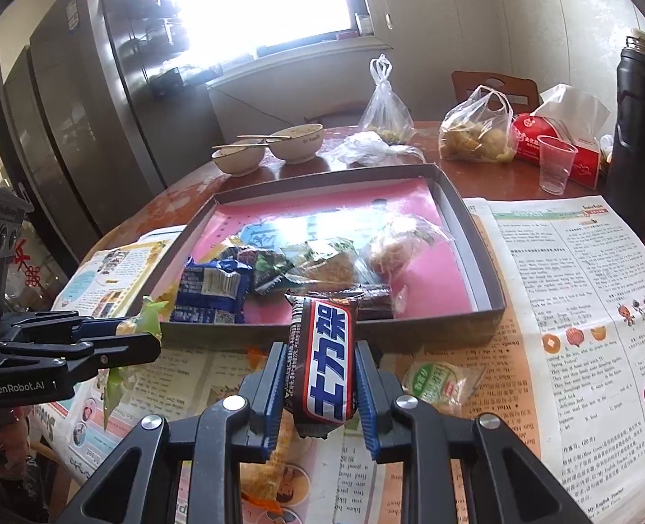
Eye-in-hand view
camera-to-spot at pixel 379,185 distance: 33.2 centimetres
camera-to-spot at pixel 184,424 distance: 6.8 centimetres
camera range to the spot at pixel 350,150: 40.6 centimetres
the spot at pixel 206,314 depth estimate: 19.8 centimetres
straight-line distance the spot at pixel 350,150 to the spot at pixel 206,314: 32.7 centimetres
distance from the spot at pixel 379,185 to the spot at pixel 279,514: 34.0 centimetres
